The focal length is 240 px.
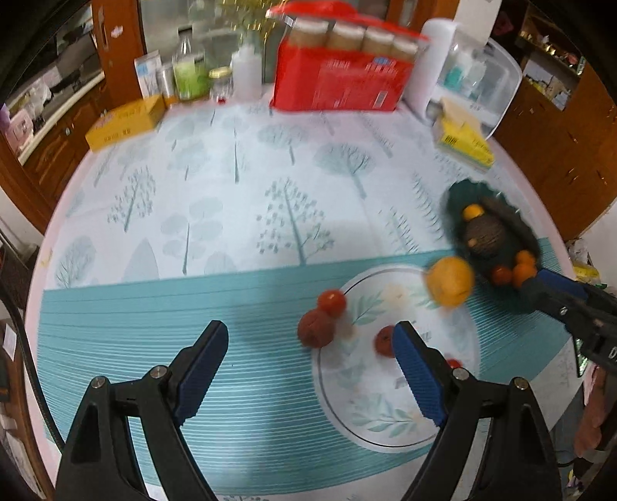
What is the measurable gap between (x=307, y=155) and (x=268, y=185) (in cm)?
8.4

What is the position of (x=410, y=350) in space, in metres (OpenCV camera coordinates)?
(0.045, 0.039, 0.091)

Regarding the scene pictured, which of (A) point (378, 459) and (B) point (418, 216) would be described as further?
(B) point (418, 216)

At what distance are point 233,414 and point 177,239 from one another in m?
0.194

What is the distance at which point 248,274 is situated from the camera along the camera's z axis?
0.763 ft

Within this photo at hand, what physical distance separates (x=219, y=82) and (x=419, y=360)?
1.850 feet

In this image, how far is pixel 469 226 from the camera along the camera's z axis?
244 millimetres

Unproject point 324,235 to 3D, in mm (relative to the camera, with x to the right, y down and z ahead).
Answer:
(19, -29, 263)

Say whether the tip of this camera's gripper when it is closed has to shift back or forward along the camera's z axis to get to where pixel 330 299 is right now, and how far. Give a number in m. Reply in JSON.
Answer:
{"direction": "forward", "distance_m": 0.073}

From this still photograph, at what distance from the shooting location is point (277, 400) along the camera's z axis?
18.0 cm

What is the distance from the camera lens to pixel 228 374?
186 mm

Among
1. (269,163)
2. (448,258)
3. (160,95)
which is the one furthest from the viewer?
(160,95)

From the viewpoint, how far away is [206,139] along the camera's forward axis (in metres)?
0.333

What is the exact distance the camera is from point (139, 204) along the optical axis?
261 mm

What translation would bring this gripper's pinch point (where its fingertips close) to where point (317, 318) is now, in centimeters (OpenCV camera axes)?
(0.9, 1.3, 6.1)

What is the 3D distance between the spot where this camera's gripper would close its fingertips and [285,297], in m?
0.097

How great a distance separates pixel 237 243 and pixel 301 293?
0.087m

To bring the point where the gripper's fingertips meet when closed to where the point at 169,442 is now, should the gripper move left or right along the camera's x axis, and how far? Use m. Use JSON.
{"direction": "left", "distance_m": 0.037}

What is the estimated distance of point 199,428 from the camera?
157 millimetres

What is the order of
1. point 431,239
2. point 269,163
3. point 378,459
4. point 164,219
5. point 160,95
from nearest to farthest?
point 378,459, point 164,219, point 431,239, point 269,163, point 160,95

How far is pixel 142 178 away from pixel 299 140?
25.5 cm

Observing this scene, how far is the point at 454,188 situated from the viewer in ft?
0.981

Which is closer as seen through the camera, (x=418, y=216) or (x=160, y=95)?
(x=418, y=216)

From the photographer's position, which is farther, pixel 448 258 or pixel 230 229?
pixel 230 229

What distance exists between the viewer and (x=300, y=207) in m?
0.278

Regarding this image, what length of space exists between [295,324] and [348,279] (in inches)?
2.80

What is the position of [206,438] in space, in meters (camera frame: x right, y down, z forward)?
(-0.090, 0.159, 0.153)
